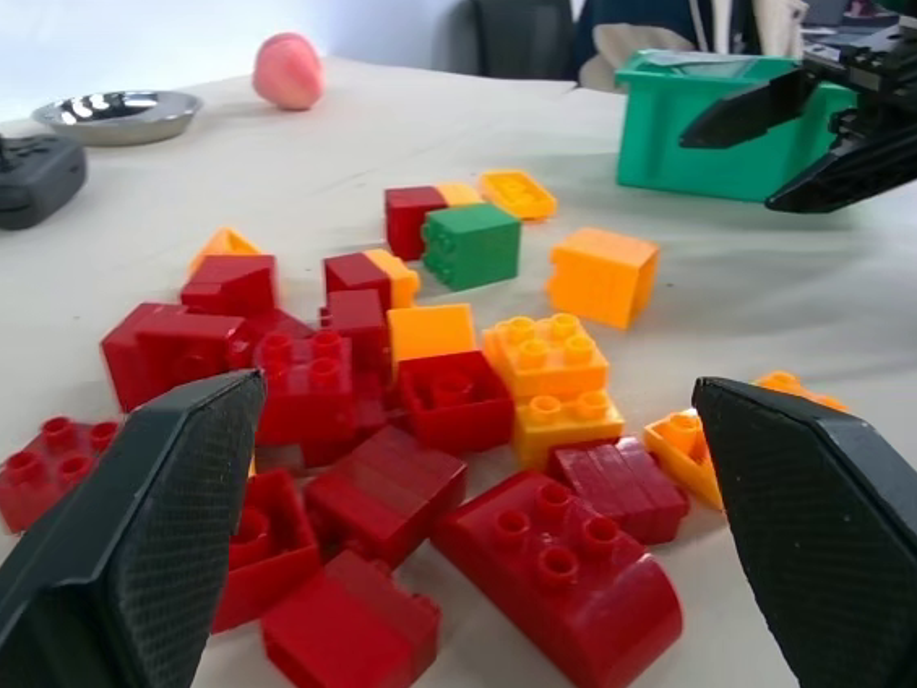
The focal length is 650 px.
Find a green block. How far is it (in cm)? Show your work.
Location: (471, 240)
Edges: (426, 247), (520, 247)
Span in pixels = 520 − 426 = 94 px
Physical span ≈ 5.0 cm
Distance = focal length × physical span / span in pixels = 650 × 5.0 / 94 = 34.6 cm
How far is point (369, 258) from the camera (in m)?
0.285
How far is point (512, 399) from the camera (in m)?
0.213
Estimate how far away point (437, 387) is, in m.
0.219
